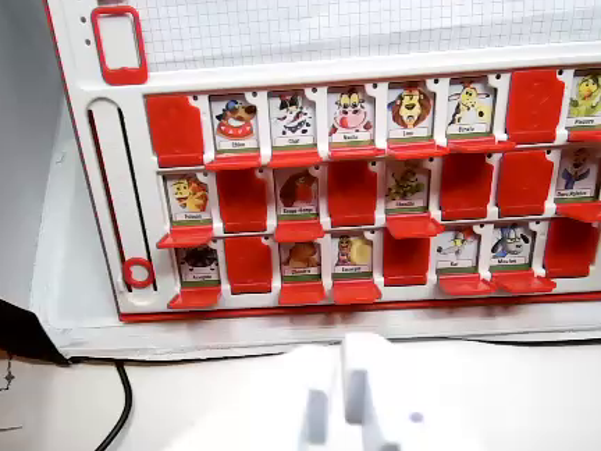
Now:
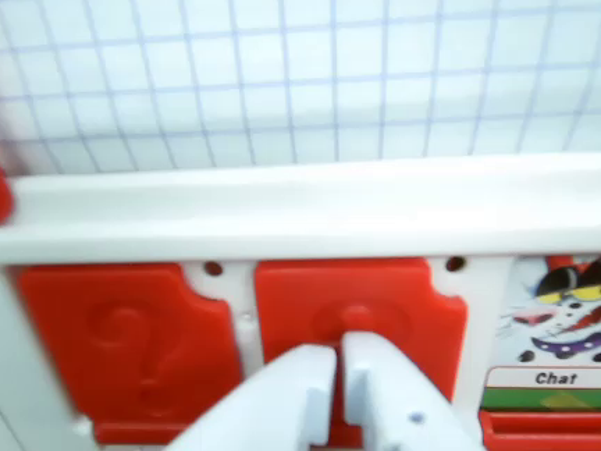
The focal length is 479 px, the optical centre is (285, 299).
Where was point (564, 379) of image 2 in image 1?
[294, 140]
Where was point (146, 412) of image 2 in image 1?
[174, 149]
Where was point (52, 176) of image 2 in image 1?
[158, 71]
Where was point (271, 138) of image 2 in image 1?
[209, 61]
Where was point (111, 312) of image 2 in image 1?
[168, 109]
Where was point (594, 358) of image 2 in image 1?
[300, 132]
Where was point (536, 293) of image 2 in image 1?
[279, 108]
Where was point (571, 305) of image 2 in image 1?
[288, 112]
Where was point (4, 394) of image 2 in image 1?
[132, 142]
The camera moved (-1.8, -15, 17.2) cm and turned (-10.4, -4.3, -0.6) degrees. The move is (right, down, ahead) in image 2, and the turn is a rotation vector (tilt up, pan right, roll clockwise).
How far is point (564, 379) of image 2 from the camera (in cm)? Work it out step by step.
In image 1: (294, 140)
Lens distortion: small
Corrected for the turn = (294, 140) rotated by (10.4, 4.3, 0.6) degrees = (335, 35)
Disparity in y = 35 - 379 = -344 px
Pixels from centre = 35 - 299 = -264 px
Depth = (focal length * move down - pixels from centre * move ahead) / disparity = (479 * (-15) - (-264) * 17.2) / (-344) = (-7185 - (-4540.8)) / (-344) = -2644.2 / (-344) = 7.7 cm
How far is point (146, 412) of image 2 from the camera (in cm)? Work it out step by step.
In image 1: (174, 149)
Lens distortion: small
Corrected for the turn = (174, 149) rotated by (10.4, 4.3, 0.6) degrees = (206, 49)
Disparity in y = 49 - 412 = -363 px
Pixels from centre = 49 - 299 = -250 px
Depth = (focal length * move down - pixels from centre * move ahead) / disparity = (479 * (-15) - (-250) * 17.2) / (-363) = (-7185 - (-4300)) / (-363) = -2885 / (-363) = 7.9 cm
